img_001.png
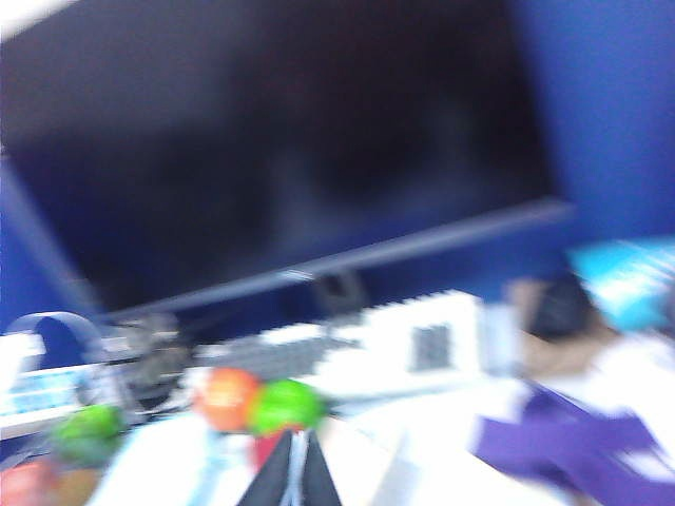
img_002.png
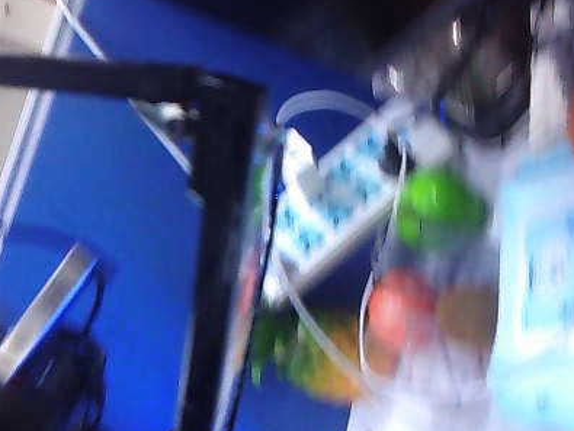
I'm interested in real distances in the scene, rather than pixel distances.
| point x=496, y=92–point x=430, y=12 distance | 194 millimeters |
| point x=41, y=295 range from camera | 221 millimeters |
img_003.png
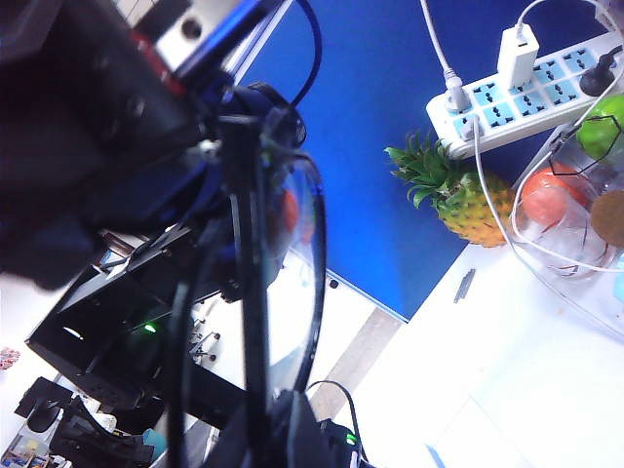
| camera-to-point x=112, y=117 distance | 118 millimeters |
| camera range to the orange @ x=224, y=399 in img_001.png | 568 millimeters |
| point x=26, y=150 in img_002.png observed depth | 702 millimeters |
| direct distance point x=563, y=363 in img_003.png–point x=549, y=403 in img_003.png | 45 millimeters |
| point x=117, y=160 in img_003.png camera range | 110 millimeters |
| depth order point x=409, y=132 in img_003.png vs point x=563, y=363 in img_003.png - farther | point x=409, y=132 in img_003.png |
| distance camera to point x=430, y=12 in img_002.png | 494 millimeters |
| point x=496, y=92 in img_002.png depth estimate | 659 millimeters |
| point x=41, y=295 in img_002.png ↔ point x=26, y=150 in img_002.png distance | 529 millimeters |
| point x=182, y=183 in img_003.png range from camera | 122 millimeters |
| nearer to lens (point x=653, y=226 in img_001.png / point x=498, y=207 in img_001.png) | point x=498, y=207 in img_001.png |
